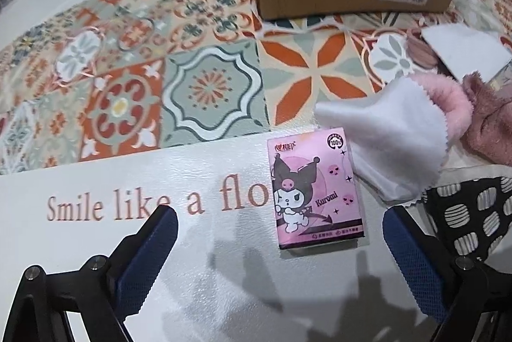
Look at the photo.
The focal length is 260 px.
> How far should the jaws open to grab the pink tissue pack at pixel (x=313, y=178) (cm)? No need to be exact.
Roughly 5 cm
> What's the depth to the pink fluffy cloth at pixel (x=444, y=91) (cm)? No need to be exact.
Roughly 16 cm
